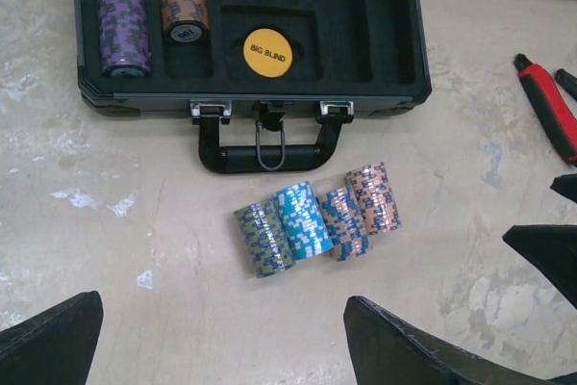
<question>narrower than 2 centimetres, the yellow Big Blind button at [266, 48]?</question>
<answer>No.</answer>
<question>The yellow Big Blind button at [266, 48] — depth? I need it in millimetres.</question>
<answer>389 millimetres.</answer>
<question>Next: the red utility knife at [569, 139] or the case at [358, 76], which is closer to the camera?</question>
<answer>The case.</answer>
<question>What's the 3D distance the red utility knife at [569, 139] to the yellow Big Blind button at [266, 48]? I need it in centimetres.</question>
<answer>40.0 centimetres.</answer>
